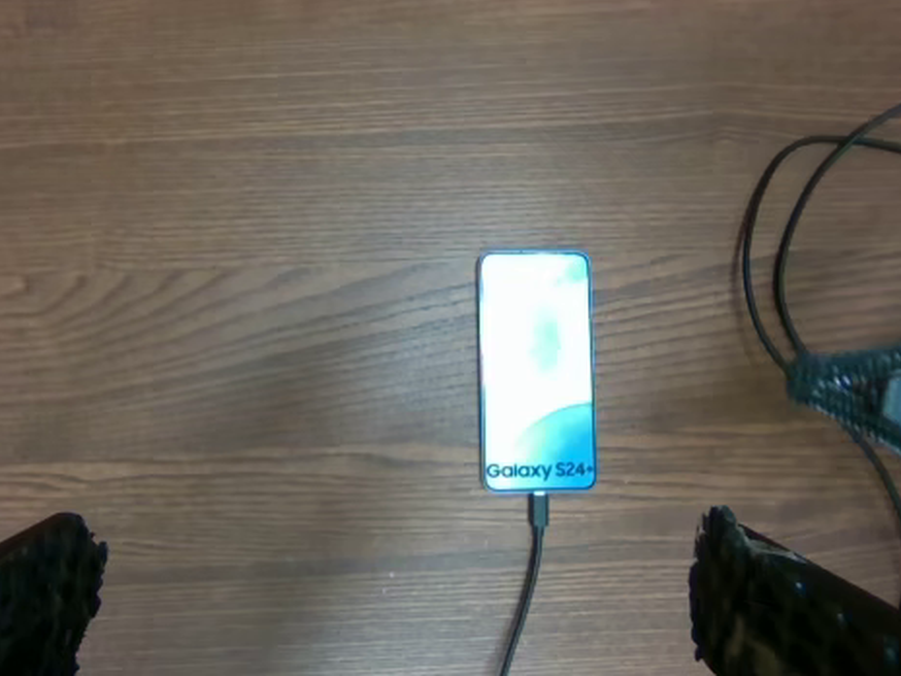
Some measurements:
How far away along the pointing direction is the phone seen at (538, 412) from the gripper fingertips? Answer: 27.5 cm
What lateral offset do the fingertips have to make up to be aligned with the phone seen at (538, 412)? Answer: right: 8.8 cm
